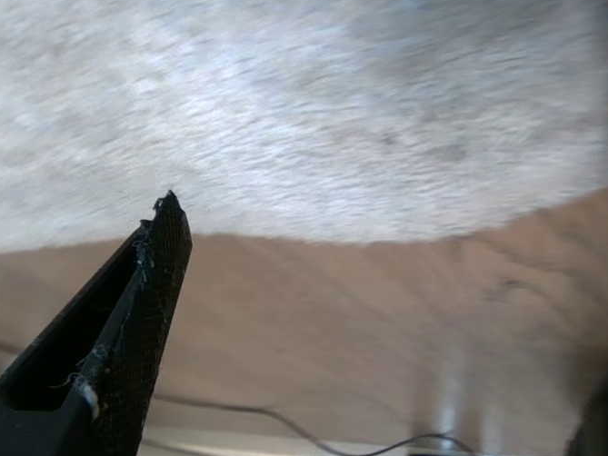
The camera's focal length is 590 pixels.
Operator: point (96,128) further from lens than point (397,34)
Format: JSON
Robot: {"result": true}
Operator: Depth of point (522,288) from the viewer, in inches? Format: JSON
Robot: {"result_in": 15.9}
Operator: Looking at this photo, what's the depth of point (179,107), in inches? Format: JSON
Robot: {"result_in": 10.0}
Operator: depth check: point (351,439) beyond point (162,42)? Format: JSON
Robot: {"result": true}
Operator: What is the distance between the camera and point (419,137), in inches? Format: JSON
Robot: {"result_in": 9.3}
